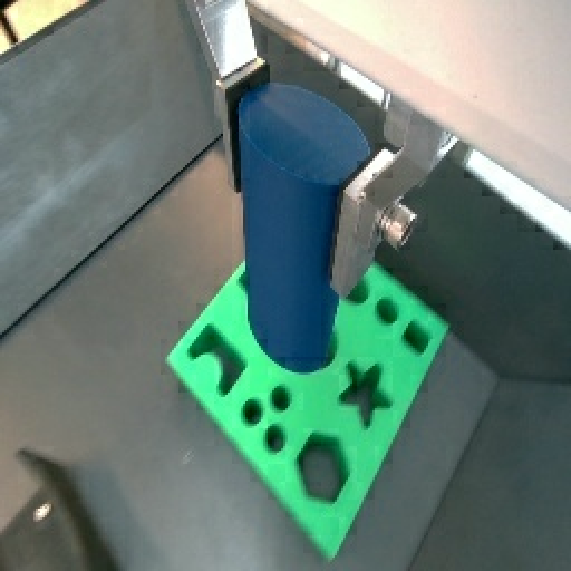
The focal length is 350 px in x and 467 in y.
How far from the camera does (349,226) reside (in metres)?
0.122

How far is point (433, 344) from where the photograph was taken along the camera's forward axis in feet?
1.292

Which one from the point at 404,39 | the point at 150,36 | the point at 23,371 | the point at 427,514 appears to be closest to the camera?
the point at 404,39

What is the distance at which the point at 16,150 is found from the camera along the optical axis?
452 mm

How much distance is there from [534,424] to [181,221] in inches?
19.01

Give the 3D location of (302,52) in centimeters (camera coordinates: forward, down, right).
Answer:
(44.8, -22.6, 3.0)

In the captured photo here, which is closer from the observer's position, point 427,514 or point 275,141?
point 275,141

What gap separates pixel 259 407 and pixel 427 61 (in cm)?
34.7

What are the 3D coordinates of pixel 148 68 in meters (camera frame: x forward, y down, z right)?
(0.530, -0.250, -0.200)

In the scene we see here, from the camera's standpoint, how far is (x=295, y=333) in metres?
0.170

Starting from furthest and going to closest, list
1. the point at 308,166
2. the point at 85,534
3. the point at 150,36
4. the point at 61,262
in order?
1. the point at 150,36
2. the point at 61,262
3. the point at 85,534
4. the point at 308,166

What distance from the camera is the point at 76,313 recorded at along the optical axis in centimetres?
46.8

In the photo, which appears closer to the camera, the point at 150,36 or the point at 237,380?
the point at 237,380

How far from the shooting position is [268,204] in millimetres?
132

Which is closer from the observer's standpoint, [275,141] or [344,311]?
[275,141]

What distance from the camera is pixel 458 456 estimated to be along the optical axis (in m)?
0.394

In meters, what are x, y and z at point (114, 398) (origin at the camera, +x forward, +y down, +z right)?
(0.424, 0.104, -0.201)

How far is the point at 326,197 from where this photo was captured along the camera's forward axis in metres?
0.124

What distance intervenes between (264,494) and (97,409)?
21.6 cm

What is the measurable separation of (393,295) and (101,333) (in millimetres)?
376

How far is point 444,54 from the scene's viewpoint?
0.065 metres

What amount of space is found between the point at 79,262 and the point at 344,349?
380mm

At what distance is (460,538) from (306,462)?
16.1cm
